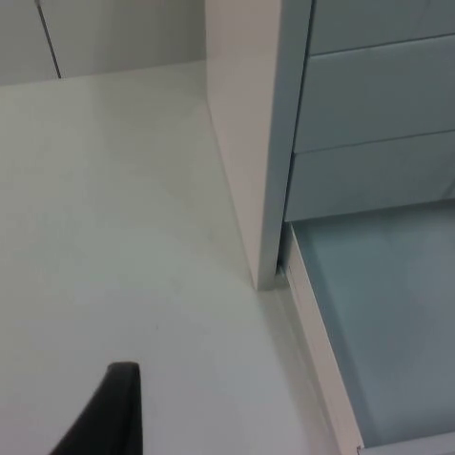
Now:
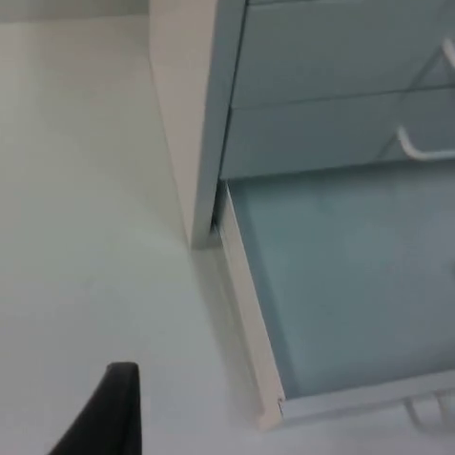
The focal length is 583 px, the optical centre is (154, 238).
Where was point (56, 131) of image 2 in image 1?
[120, 177]
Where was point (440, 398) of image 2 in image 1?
out of view
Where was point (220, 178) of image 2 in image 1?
[285, 221]
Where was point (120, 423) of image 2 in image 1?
on the gripper
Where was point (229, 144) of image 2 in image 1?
[293, 187]
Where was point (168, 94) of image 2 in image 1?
[228, 138]
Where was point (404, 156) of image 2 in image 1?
out of view
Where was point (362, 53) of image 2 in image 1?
[427, 94]
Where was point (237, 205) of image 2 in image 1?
[302, 246]
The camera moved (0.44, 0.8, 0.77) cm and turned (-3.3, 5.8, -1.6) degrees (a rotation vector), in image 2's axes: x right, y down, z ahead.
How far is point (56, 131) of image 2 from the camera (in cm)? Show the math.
Same point in image 1: (120, 177)
Lens distortion: small
Corrected for the turn = (120, 177) rotated by (3.3, -5.8, 1.6) degrees = (62, 140)
Disparity in y = 140 - 131 = 9 px, too small to triangulate
Depth by eye: about 58.5 cm
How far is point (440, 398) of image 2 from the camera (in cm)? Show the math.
Same point in image 1: out of view, so can't triangulate
Depth by eye: about 43.8 cm
